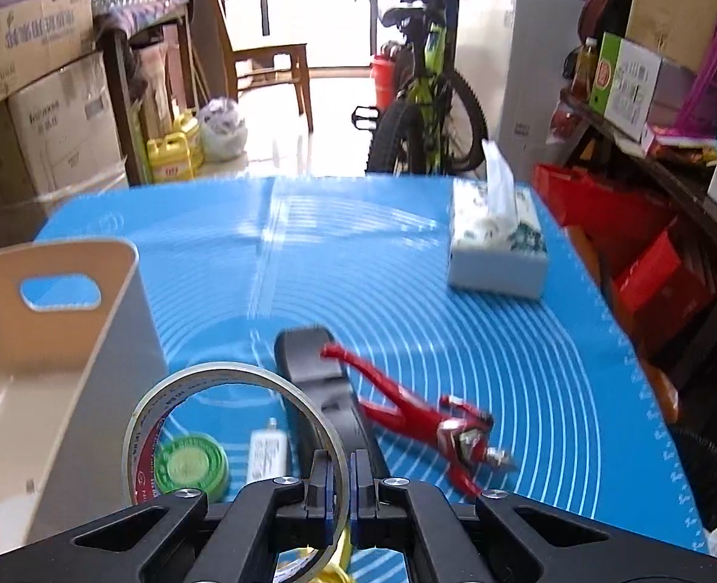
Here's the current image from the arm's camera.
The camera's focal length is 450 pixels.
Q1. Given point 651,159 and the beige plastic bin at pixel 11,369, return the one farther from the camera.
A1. point 651,159

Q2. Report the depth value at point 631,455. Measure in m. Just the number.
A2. 0.279

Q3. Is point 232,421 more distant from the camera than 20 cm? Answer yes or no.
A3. yes

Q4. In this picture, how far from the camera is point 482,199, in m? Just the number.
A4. 0.438

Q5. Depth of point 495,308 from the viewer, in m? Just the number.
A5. 0.400

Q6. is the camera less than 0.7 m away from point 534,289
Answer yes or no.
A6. yes

